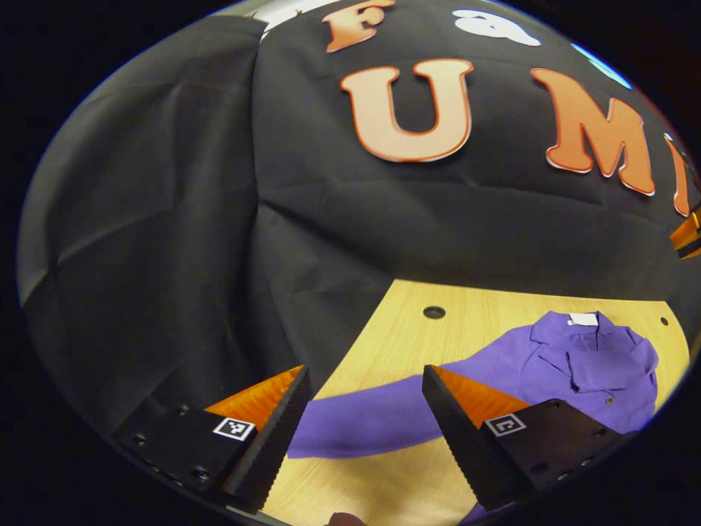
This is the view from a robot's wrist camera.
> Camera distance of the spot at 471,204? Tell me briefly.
Around 493 millimetres.
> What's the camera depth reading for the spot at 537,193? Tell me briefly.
Around 390 millimetres.
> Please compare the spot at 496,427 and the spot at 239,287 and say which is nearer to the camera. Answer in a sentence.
The spot at 496,427 is in front.
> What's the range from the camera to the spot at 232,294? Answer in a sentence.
It's roughly 660 millimetres from the lens.
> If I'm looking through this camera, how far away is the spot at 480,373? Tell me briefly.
325 millimetres or so.
